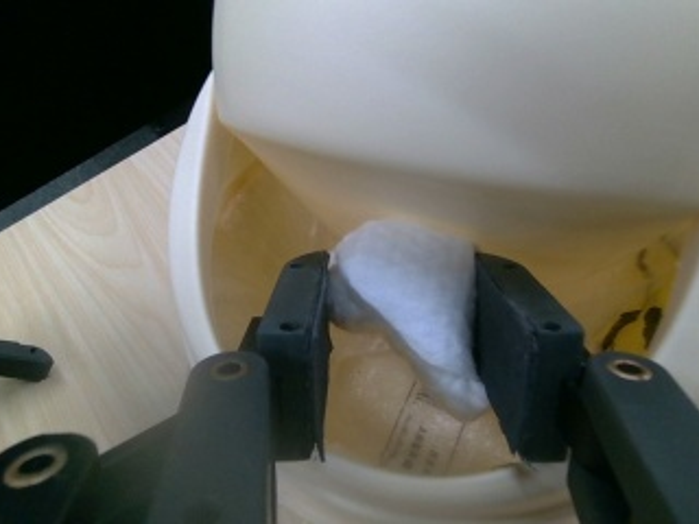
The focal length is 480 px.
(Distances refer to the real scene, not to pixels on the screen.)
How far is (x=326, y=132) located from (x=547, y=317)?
46 mm

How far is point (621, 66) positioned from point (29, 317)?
0.341 metres

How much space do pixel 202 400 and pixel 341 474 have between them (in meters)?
0.029

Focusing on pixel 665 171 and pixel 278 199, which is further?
pixel 278 199

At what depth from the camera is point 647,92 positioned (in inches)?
2.48

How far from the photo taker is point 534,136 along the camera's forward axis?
0.224 feet

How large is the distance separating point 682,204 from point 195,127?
0.093m

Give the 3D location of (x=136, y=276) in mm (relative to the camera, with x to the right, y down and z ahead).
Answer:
(-137, 9, 306)

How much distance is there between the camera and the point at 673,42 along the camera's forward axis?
6.1 cm

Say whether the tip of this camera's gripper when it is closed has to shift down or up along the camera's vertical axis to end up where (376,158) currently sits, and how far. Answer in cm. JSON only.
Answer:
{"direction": "up", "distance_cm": 2.5}

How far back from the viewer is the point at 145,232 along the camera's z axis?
1.074ft

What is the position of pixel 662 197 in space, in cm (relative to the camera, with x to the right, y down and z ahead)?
(4.8, -1.0, 7.1)

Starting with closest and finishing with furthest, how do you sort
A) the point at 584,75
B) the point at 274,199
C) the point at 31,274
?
1. the point at 584,75
2. the point at 274,199
3. the point at 31,274

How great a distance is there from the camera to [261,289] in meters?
0.149

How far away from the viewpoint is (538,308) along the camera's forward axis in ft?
0.250

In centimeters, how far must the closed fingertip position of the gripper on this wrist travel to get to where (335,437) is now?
13.0

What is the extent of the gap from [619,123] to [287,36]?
0.170ft

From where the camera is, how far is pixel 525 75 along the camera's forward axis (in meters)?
0.065

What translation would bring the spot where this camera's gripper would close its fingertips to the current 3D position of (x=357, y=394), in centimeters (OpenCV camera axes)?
(-0.7, 5.6, 11.8)

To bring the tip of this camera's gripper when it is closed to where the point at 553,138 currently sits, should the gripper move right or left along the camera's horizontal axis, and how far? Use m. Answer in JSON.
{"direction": "right", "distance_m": 0.019}

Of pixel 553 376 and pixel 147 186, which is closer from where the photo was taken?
pixel 553 376

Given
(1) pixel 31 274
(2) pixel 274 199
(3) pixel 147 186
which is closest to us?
(2) pixel 274 199

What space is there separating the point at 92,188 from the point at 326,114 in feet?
1.136

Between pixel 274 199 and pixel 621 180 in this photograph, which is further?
pixel 274 199

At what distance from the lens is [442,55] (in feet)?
0.220

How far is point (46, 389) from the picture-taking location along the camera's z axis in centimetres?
26.6

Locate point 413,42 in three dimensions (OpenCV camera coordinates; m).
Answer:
(0.009, -0.032, 0.068)
